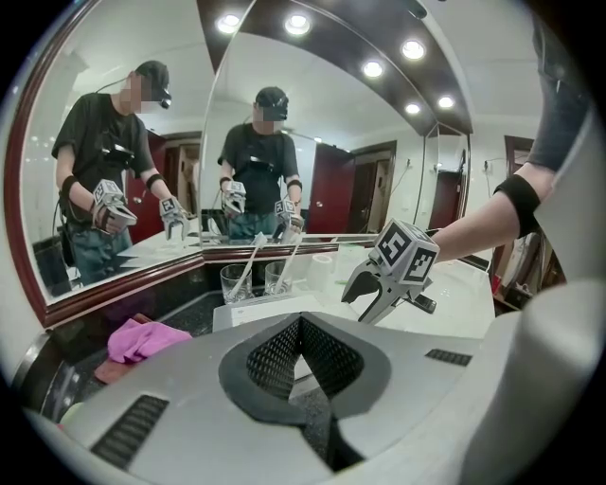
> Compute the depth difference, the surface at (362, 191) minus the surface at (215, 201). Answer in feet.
With the surface at (215, 201) set to zero depth, the surface at (362, 191) sits at 1.8 feet.
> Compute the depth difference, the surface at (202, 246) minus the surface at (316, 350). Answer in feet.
With the surface at (316, 350) set to zero depth, the surface at (202, 246) sits at 0.8 feet.
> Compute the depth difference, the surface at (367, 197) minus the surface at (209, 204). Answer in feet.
With the surface at (209, 204) set to zero depth, the surface at (367, 197) sits at 1.6 feet.
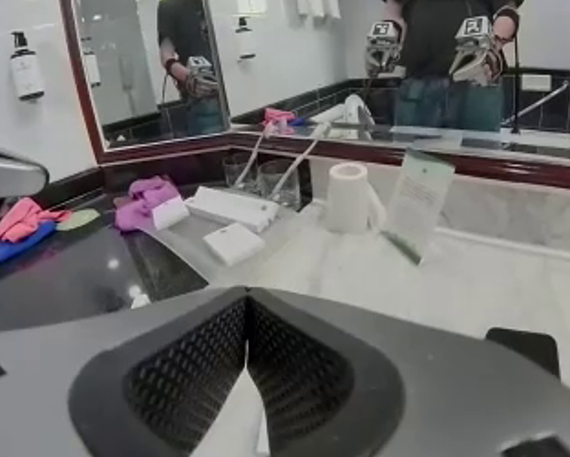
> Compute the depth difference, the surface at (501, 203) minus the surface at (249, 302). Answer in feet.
With the surface at (249, 302) set to zero depth, the surface at (501, 203) sits at 0.8 feet.
